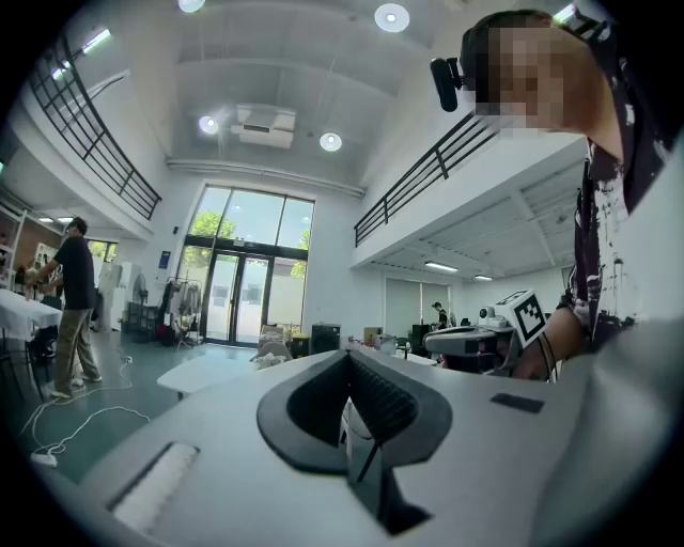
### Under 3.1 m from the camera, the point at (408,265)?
no

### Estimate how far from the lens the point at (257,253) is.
3.98 m

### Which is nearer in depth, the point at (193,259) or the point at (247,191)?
the point at (193,259)

